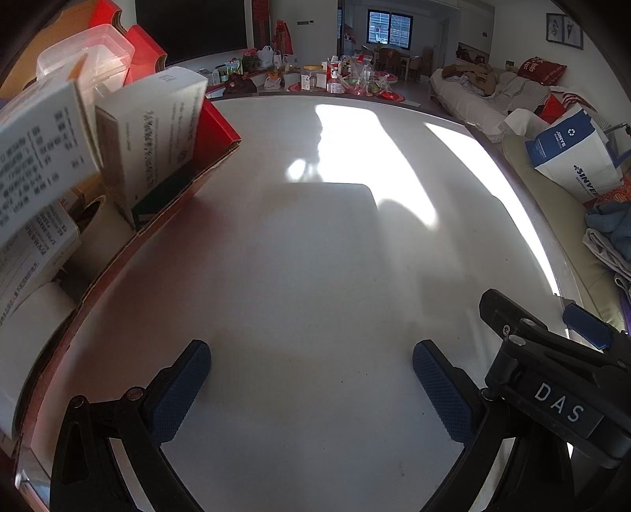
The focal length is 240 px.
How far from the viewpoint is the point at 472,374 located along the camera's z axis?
105 mm

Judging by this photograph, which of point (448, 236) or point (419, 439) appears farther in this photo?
point (448, 236)

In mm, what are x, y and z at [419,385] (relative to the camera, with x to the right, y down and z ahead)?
(54, 57, 104)

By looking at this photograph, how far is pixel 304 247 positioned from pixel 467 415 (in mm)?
132

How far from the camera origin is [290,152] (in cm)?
24.0

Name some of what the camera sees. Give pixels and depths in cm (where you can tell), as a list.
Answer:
- red cardboard box (185, 189)
- white table (308, 256): 15.3 cm
- clear plastic tub (88, 48)

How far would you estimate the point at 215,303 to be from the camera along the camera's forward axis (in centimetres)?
13.3

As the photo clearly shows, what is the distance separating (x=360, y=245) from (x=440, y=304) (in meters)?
0.065

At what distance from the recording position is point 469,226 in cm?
17.3

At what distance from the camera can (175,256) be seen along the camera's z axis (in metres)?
0.155

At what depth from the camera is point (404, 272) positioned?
0.145 m

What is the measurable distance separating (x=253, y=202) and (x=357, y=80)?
4.660ft

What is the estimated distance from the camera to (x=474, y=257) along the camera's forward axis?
0.503 feet

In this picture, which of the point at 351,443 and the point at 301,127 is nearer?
the point at 351,443

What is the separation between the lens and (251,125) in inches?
11.83

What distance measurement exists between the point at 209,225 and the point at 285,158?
112mm

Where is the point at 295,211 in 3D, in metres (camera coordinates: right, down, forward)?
(-0.013, -0.046, 0.179)

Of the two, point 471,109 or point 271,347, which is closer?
point 271,347
